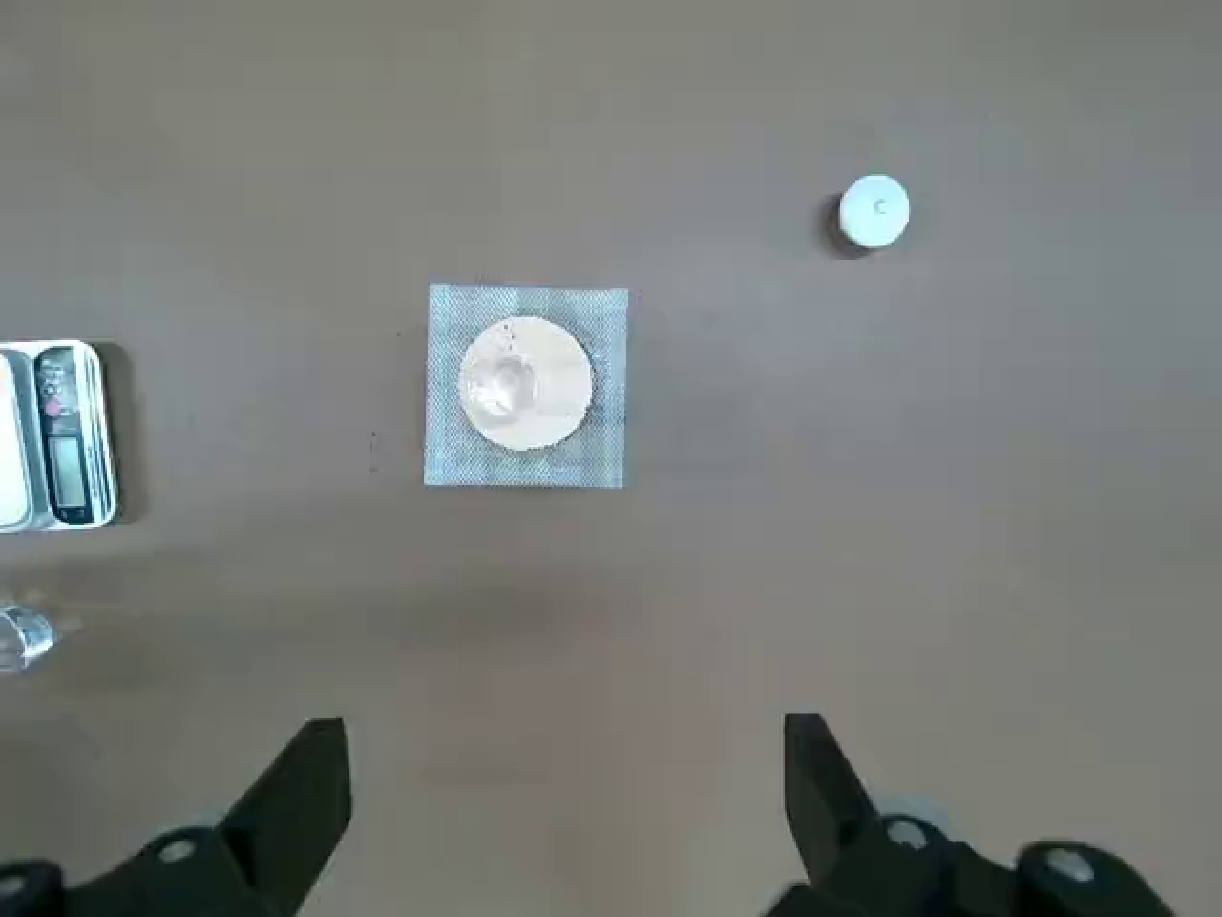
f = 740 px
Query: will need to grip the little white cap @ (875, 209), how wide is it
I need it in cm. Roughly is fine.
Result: 5
